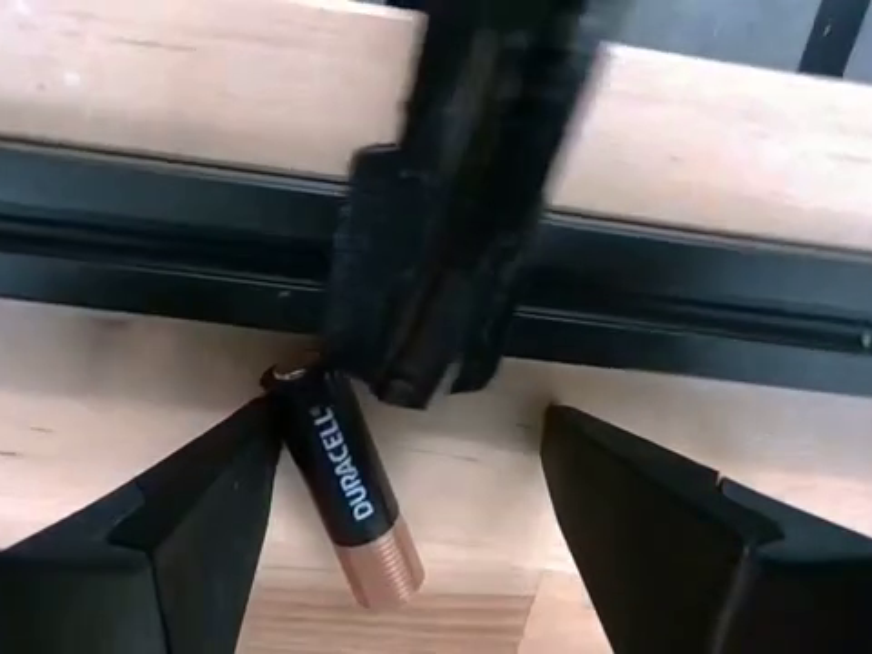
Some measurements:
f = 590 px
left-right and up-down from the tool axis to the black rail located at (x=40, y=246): Left: 0.06m and up: 0.04m
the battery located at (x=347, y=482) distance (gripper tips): 0.02m
